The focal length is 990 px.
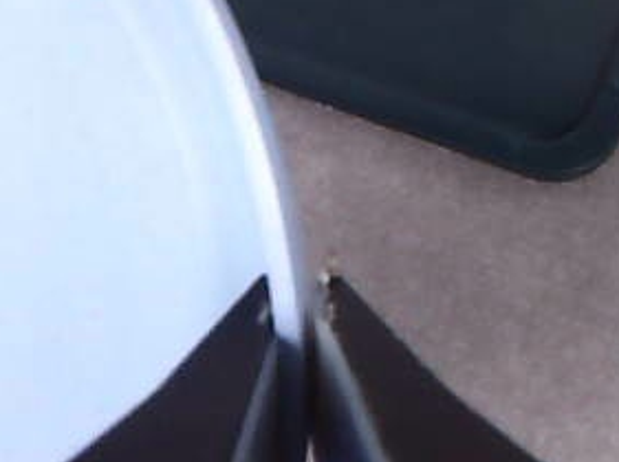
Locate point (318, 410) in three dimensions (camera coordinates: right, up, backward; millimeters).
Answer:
(1, -21, -118)

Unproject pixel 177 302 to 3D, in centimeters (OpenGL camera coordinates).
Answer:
(-2.0, -1.1, -14.9)

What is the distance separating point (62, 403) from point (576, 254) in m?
0.215

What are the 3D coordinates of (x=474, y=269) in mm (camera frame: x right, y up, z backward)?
(56, -13, -342)

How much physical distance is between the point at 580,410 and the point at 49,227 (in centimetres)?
21.8

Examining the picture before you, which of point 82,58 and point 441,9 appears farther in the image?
point 441,9

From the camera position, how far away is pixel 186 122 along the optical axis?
140 millimetres

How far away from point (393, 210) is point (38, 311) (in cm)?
20.5

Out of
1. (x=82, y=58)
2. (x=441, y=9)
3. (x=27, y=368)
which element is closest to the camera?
(x=82, y=58)

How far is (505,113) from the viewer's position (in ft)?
1.140

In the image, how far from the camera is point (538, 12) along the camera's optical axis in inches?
13.96

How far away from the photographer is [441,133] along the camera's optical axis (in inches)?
13.74

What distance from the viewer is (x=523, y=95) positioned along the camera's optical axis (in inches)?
13.70

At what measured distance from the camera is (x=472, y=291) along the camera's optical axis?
13.41 inches

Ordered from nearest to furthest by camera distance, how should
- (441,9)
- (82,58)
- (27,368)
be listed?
(82,58) < (27,368) < (441,9)

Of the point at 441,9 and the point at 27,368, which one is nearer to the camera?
the point at 27,368

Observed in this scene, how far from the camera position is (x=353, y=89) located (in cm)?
36.1

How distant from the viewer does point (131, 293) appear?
0.153m

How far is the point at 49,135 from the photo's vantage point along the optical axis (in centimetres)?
15.3

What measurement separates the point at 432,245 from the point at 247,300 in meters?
0.231
